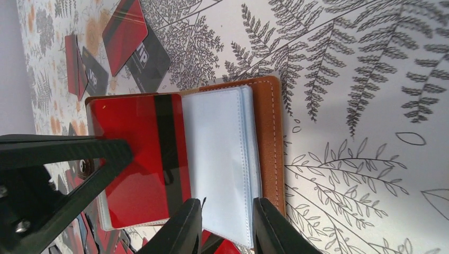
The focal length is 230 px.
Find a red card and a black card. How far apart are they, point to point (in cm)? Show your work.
Red card: at (139, 119), depth ≈ 14.4 cm
Black card: at (97, 74), depth ≈ 28.0 cm
Difference in the image plane ≈ 12.1 cm
Depth difference = 28.0 - 14.4 = 13.6 cm
Straight-line distance = √(difference in the image plane² + depth difference²) = √(12.1² + 13.6²) = 18.2 cm
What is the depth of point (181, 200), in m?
0.159
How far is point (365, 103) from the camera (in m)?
0.095
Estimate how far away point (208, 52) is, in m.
0.151
